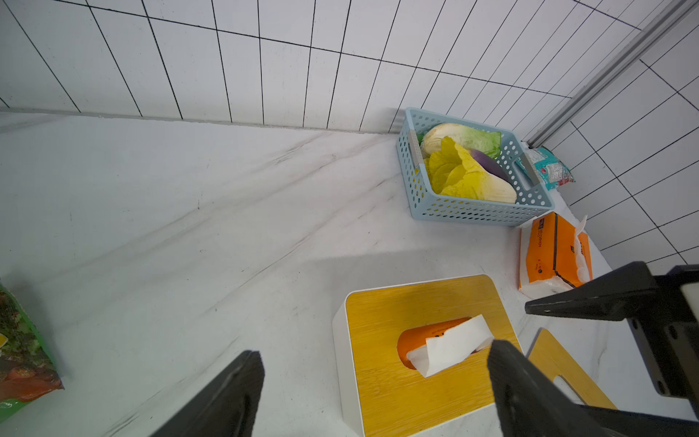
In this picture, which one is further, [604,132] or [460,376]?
[604,132]

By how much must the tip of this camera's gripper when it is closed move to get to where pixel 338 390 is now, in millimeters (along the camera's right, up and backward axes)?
(-29, -145, -205)

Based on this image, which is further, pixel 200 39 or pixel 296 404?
pixel 200 39

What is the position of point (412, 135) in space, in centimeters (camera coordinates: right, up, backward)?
(9.4, 14.6, -45.3)

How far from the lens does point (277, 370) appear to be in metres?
0.291

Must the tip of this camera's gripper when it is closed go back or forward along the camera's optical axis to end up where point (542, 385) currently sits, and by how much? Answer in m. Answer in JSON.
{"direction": "back", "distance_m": 0.026}

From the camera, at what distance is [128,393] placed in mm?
245

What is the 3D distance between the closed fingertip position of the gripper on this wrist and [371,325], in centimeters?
16.9

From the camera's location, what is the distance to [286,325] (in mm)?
317

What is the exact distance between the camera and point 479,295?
31.5 centimetres

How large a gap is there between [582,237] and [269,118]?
2.100 feet

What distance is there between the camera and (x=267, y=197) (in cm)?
39.6

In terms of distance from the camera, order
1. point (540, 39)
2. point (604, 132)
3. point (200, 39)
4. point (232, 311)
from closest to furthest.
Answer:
point (232, 311) < point (200, 39) < point (540, 39) < point (604, 132)

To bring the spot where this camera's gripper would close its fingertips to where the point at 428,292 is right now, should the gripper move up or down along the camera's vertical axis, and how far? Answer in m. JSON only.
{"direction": "down", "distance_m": 0.031}

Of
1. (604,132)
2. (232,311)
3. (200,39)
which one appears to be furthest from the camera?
(604,132)

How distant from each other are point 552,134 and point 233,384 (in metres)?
0.952

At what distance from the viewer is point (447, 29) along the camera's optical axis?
1.450 feet

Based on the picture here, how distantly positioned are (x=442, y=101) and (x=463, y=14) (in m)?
0.162

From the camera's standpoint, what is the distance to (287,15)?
0.361 metres

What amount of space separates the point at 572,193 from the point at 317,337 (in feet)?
2.601

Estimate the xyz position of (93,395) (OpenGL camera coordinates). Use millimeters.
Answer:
(-260, -158, -237)

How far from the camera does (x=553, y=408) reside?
2.44 inches

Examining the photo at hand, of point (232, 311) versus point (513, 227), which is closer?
point (232, 311)

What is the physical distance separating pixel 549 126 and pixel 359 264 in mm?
742

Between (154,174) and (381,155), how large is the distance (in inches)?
15.41

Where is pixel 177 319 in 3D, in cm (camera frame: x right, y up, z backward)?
(-21.4, -10.9, -28.5)

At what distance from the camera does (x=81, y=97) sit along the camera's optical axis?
37.0 cm
